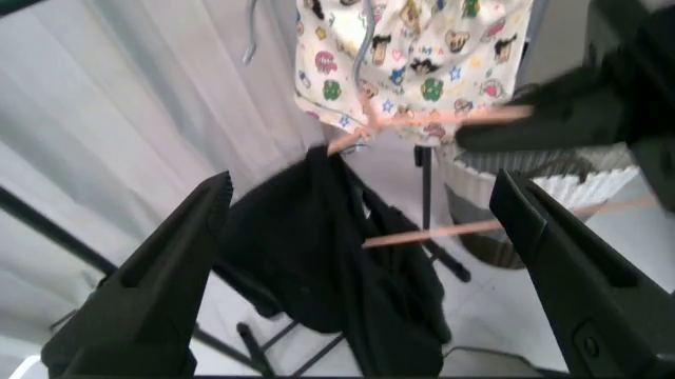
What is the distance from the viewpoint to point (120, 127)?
1.090 meters

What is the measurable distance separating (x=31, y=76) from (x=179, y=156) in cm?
49.0

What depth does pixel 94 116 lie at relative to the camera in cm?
102.0

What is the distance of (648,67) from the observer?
141 mm

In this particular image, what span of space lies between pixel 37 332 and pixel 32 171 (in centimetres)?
72.5

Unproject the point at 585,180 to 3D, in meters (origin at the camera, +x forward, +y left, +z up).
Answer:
(0.849, -0.627, 0.030)

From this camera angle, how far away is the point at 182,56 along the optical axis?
41.70 inches

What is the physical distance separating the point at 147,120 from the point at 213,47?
1.068 feet

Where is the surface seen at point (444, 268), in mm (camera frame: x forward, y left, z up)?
(1262, -403, -284)

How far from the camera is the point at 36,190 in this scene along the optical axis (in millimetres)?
1060

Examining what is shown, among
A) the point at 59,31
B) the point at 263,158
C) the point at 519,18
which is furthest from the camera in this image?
the point at 263,158

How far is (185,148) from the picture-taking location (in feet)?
4.197

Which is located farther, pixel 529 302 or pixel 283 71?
pixel 283 71

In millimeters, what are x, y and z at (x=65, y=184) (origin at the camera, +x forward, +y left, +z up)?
(1079, 859, 25)

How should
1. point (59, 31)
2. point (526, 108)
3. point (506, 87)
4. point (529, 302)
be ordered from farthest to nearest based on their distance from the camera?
1. point (529, 302)
2. point (59, 31)
3. point (506, 87)
4. point (526, 108)

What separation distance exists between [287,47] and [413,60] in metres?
0.696

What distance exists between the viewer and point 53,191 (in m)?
1.080

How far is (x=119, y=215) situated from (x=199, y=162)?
1.139 ft

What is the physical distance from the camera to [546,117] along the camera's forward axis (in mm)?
158

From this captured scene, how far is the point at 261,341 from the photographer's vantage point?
1.235 metres

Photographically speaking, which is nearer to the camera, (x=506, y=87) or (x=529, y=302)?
(x=506, y=87)

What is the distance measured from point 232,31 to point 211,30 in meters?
0.069

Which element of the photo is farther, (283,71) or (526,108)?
(283,71)
